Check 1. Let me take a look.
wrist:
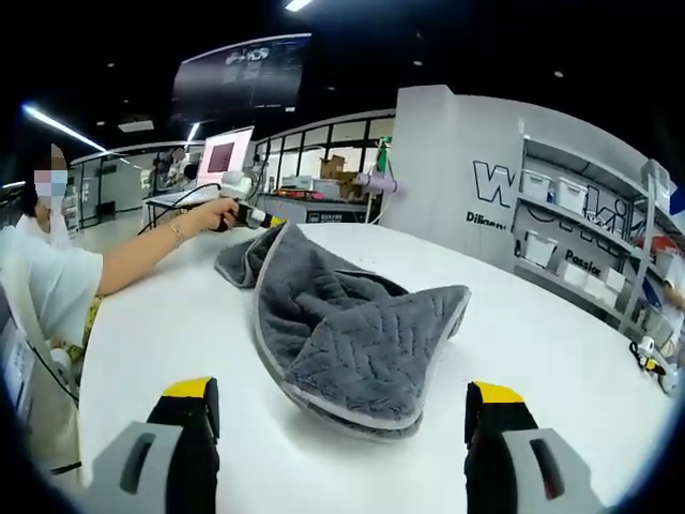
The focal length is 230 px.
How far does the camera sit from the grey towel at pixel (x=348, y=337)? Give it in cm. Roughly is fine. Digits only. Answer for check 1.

18

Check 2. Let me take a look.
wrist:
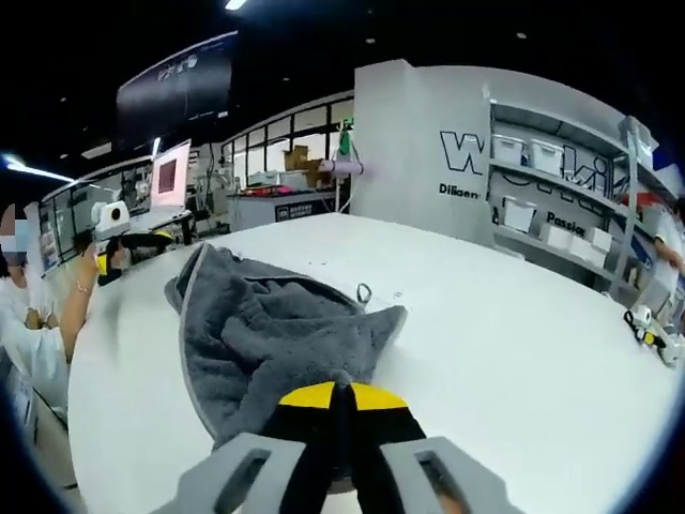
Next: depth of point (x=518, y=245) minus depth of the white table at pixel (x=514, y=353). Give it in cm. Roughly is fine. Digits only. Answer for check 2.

151

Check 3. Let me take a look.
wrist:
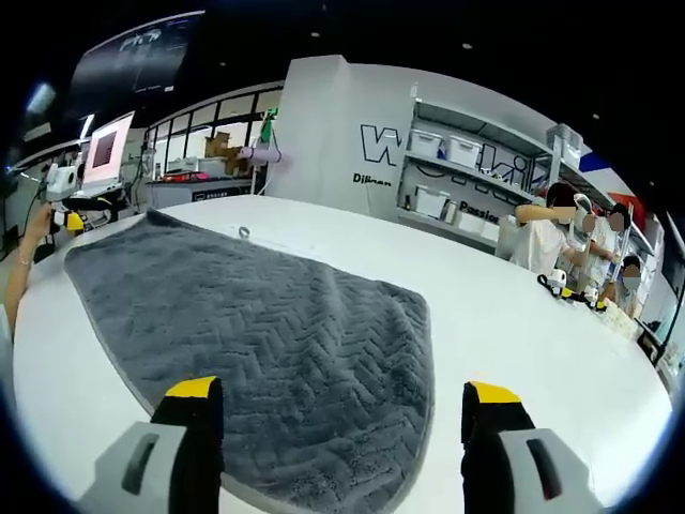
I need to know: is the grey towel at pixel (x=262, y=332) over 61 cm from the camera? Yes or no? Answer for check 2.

no

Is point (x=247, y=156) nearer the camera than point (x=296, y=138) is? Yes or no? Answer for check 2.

no

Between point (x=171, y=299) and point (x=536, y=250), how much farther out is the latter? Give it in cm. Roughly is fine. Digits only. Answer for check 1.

117

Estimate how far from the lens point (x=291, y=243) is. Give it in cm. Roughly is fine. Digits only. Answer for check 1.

33

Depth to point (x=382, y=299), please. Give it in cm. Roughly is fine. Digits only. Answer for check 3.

30

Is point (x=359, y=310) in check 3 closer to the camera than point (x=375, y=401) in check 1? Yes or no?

no

